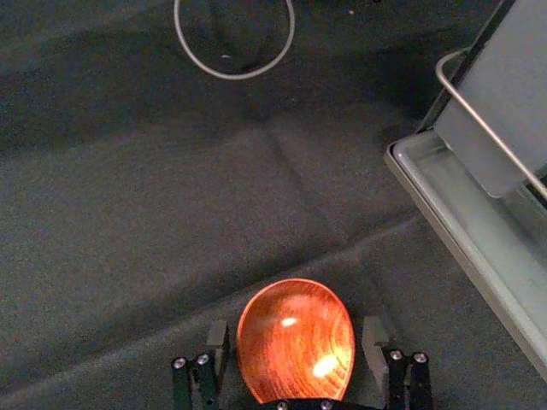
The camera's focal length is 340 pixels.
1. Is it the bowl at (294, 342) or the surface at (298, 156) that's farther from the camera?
It's the surface at (298, 156).
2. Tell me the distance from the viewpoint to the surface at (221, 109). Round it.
The surface at (221, 109) sits about 27 cm away.
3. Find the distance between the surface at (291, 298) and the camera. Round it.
It's roughly 19 cm from the lens.
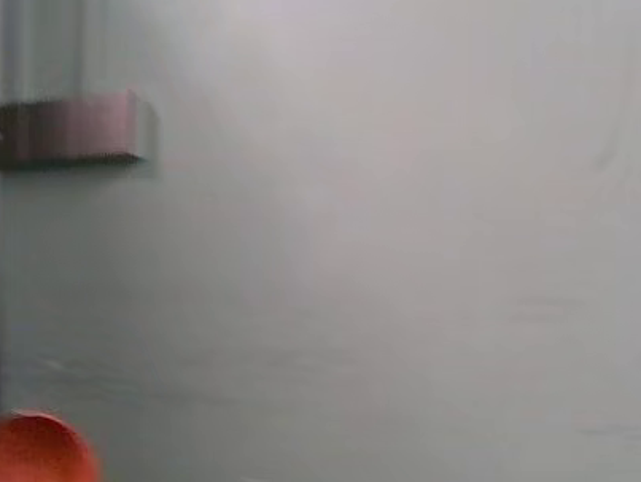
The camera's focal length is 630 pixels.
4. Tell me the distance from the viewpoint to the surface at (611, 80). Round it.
The surface at (611, 80) sits about 70 cm away.
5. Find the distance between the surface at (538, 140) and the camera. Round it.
It's roughly 72 cm from the lens.
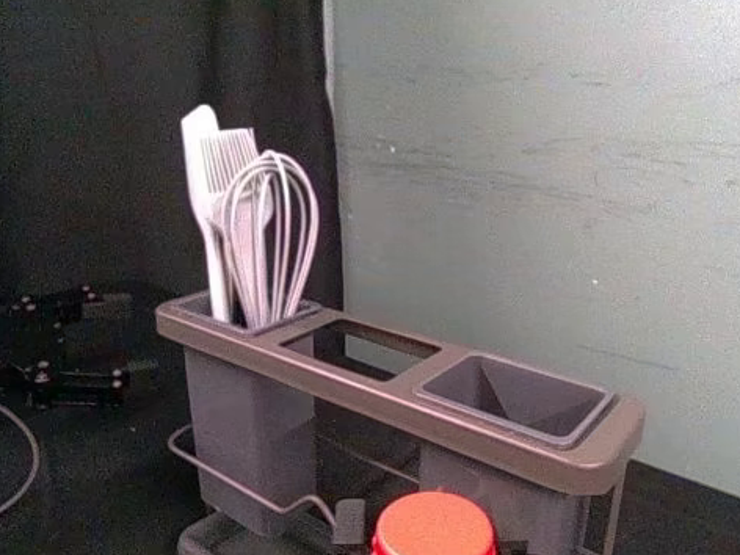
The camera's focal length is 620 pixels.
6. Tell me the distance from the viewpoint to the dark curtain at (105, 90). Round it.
The dark curtain at (105, 90) sits about 81 cm away.
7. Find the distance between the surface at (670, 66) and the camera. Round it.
It's roughly 66 cm from the lens.
